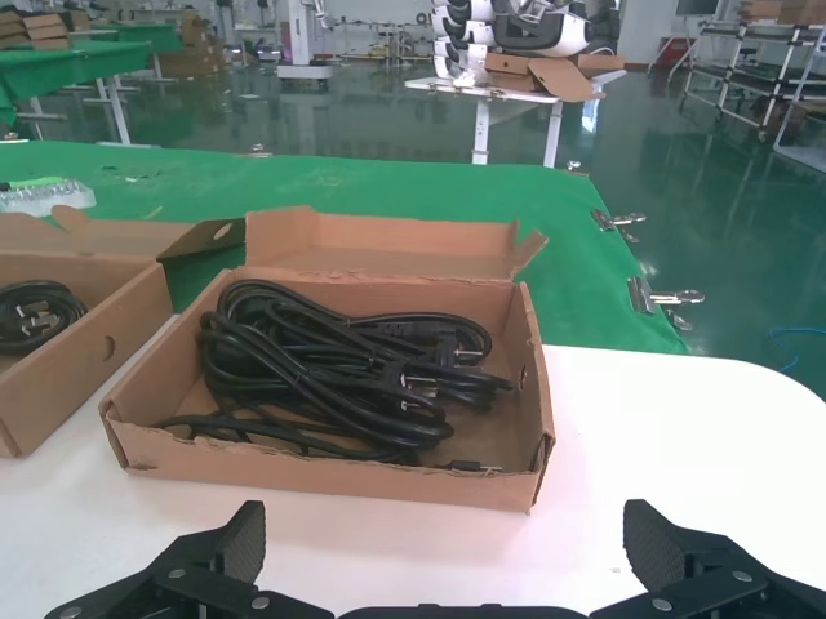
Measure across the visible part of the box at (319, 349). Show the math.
Real span ≈ 24.1 cm
Endpoints: (163, 335), (545, 370)
Span in pixels = √((545 − 163)² + (370 − 335)²) = 384 px
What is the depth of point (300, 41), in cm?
452.2
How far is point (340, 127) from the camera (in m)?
3.709
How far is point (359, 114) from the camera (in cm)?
405.6
